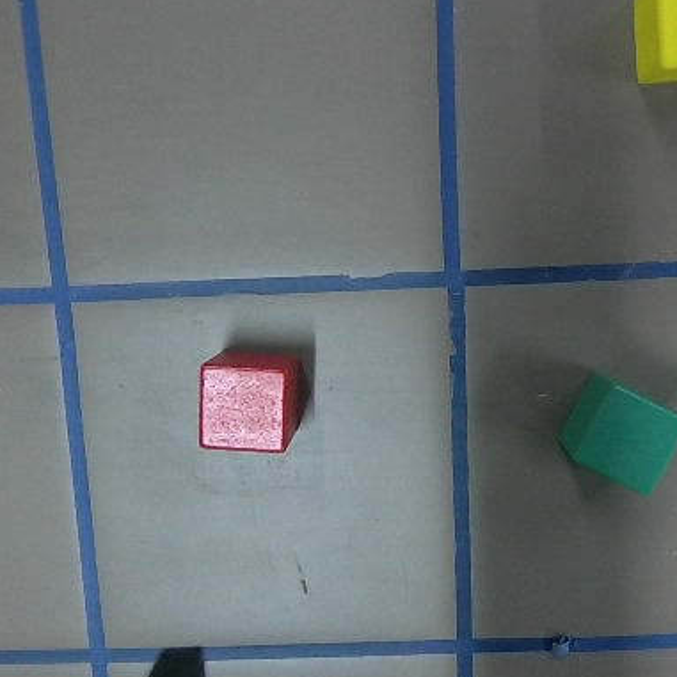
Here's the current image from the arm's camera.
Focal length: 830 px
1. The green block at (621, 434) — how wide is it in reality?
6cm
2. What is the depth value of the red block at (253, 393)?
46cm
